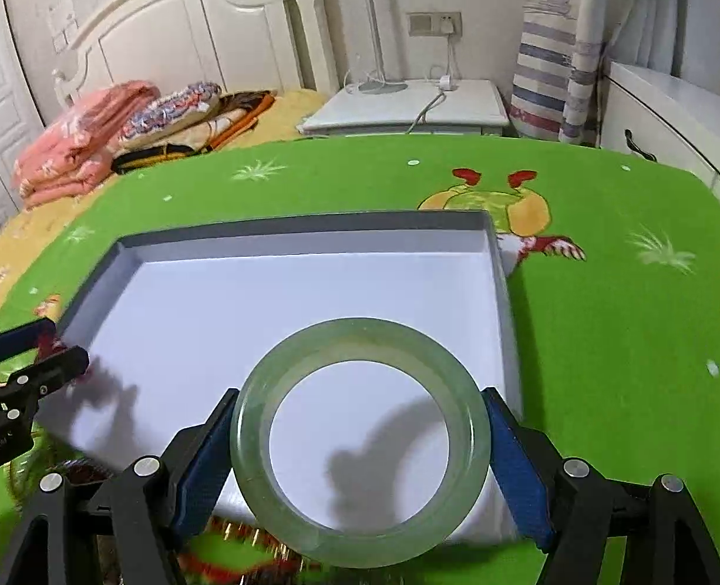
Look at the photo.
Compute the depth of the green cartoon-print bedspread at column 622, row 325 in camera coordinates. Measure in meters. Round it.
0.17m
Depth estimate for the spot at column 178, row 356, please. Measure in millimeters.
199mm
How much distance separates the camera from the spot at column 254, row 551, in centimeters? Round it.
12cm
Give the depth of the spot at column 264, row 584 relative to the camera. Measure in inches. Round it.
4in
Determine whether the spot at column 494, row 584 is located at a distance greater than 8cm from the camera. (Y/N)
Y
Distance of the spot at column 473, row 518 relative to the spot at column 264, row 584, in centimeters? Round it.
9cm
